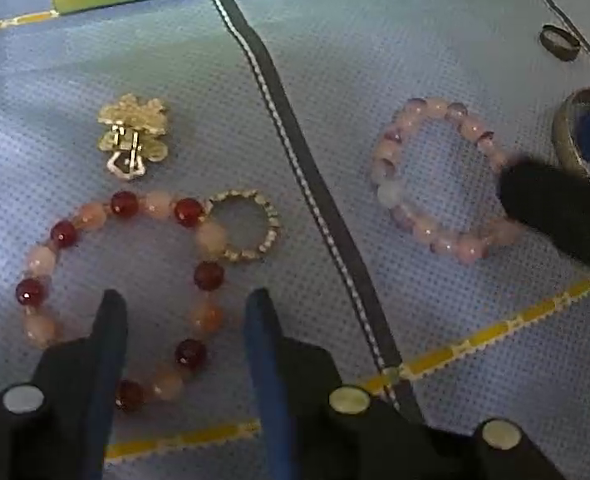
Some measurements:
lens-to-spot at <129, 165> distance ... 0.14m.
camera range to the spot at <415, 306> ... 0.14m.
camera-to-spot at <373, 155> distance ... 0.16m.
